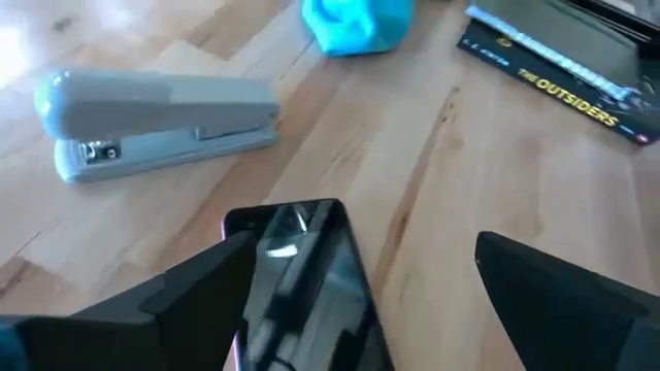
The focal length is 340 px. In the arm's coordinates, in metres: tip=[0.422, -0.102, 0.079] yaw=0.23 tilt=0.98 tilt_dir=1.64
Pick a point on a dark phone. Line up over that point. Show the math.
Dark phone: pixel (304, 284)
Going straight down, the gripper lands at: (315, 309)
Error right in the picture ≈ -0.007 m
Error up in the picture ≈ 0.013 m
Picture right, in the arm's axes = (cos(yaw), sin(yaw)) = (cos(0.23), sin(0.23)) = (0.974, 0.228)
Picture up, in the arm's axes = (-sin(yaw), cos(yaw)) = (-0.228, 0.974)
Move = error right × picture right + error up × picture up = -0.007 × (0.974, 0.228) + 0.013 × (-0.228, 0.974) = (-0.010, 0.011) m
New position = tip + move = (0.422, -0.102) + (-0.010, 0.011) = (0.412, -0.091) m
Distance to move = √((-0.010)² + 0.011²) = 0.015 m
Already lined up (within 0.02 m)? 0.015 < 0.02, so yes
